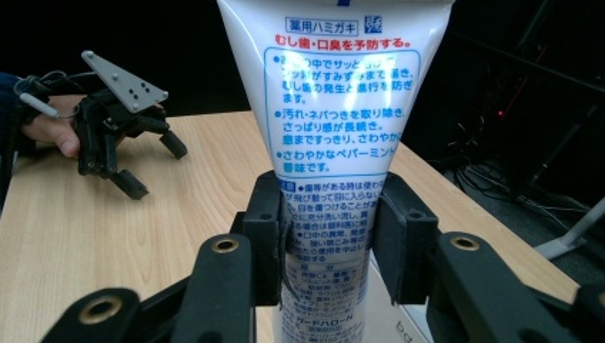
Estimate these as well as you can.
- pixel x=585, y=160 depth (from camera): 158.4 cm.
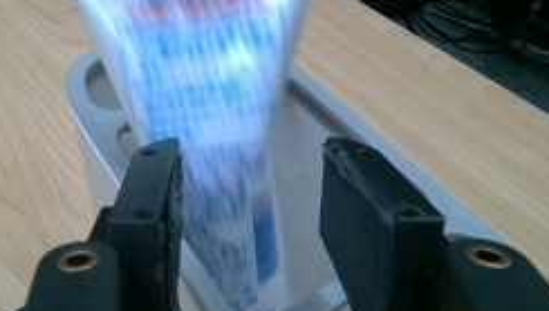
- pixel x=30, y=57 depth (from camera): 32.6 cm.
